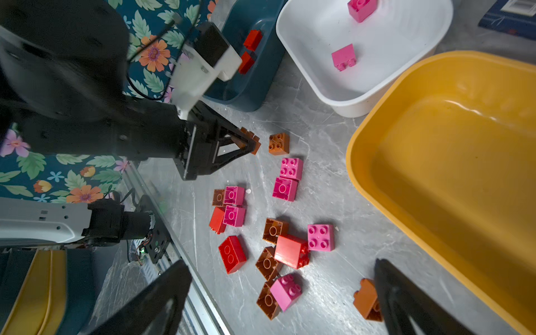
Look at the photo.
**Question:** Should a planner that only sees the left half of the picture be able to grasp the yellow bin at (442, 151)?
Options: no | yes
**Answer:** no

**Question:** As a diptych made by cutting this image in two, which panel omits the part of the yellow bin at (442, 151), left or right?
Options: right | left
**Answer:** left

